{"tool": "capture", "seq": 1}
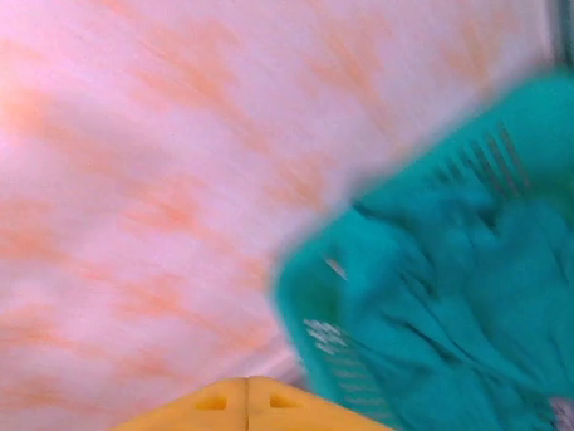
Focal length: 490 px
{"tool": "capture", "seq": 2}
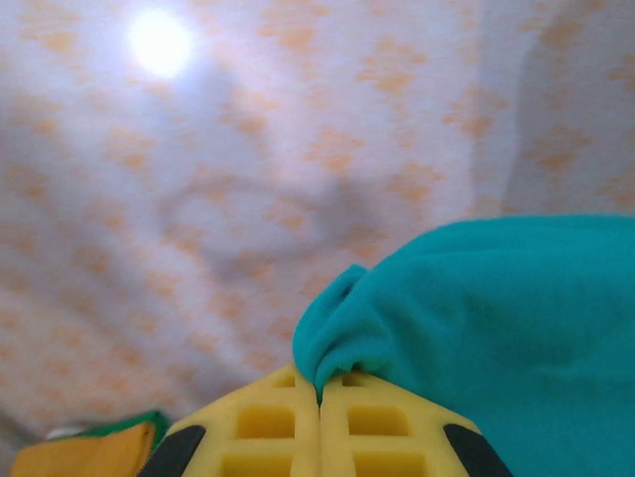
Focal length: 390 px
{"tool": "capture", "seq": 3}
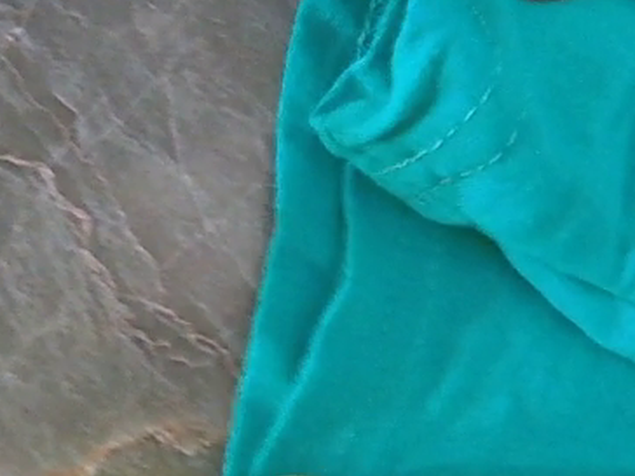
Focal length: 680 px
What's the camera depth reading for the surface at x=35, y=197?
Roughly 9.7 cm.
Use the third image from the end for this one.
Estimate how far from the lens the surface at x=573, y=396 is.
33.1 cm or so.
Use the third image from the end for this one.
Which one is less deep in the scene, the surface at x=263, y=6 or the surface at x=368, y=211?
The surface at x=263, y=6 is closest.
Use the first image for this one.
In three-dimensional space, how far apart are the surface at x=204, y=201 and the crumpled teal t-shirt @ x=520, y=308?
It's about 24.2 cm.
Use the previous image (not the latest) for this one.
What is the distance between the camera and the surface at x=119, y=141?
Its depth is about 41.1 cm.
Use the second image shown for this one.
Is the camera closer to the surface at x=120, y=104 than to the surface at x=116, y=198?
yep
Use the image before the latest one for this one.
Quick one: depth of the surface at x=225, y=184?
Approximately 43.2 cm.
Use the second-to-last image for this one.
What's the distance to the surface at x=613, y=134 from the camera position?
The surface at x=613, y=134 sits about 36.7 cm away.
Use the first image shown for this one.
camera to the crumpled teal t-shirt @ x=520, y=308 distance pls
36.9 cm, roughly.
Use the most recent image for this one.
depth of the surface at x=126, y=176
Its depth is about 10.1 cm.
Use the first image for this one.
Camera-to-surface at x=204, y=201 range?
31.7 cm from the camera.
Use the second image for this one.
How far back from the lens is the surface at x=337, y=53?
It's roughly 34.6 cm from the lens.
